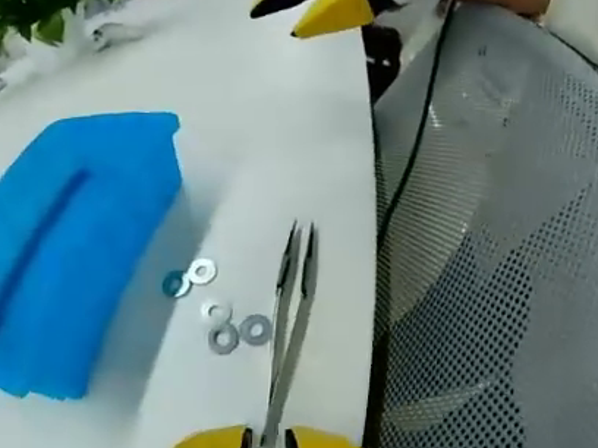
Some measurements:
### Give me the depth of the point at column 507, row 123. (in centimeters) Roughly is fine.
17 centimeters

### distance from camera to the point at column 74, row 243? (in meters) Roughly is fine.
0.16 meters

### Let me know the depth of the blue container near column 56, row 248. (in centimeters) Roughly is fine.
16 centimeters

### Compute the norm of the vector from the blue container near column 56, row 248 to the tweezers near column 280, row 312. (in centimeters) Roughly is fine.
16 centimeters

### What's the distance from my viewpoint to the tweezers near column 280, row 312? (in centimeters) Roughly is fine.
15 centimeters

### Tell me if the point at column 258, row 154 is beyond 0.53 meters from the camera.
No

